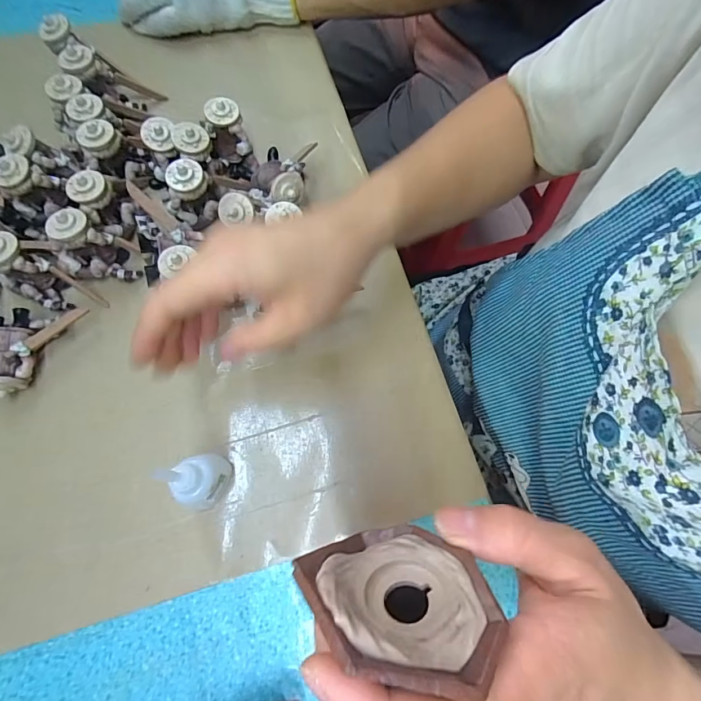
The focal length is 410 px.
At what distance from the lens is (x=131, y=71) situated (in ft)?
1.301

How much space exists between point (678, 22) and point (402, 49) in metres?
0.622

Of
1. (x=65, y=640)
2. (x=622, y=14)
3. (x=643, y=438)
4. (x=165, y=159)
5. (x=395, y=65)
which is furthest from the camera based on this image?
(x=395, y=65)

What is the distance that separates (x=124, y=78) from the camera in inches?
15.04

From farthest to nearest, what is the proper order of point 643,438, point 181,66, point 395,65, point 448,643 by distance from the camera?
1. point 395,65
2. point 181,66
3. point 643,438
4. point 448,643

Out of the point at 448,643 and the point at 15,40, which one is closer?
the point at 448,643

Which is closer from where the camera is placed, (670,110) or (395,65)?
(670,110)

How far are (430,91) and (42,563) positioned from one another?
724 mm

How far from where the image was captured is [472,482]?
11.61 inches

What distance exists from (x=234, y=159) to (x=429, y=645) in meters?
0.372

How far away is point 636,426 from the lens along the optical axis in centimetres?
18.2

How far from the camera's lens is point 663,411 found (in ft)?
0.535

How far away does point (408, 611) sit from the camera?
0.463 feet

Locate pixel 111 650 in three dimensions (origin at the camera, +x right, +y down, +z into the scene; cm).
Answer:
(-14.8, 18.5, 25.5)

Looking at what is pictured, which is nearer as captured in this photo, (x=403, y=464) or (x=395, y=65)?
(x=403, y=464)

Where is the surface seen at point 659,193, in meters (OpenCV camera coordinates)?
(0.143, -0.073, 0.191)

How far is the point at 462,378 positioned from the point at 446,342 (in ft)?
0.138

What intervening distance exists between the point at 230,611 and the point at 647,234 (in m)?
0.319

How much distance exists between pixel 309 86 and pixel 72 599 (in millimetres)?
472

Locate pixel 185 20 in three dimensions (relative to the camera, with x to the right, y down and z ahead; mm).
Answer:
(-167, -335, 418)

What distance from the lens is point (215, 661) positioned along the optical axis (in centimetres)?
25.5

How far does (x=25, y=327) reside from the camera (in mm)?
301

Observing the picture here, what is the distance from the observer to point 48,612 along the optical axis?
258 mm
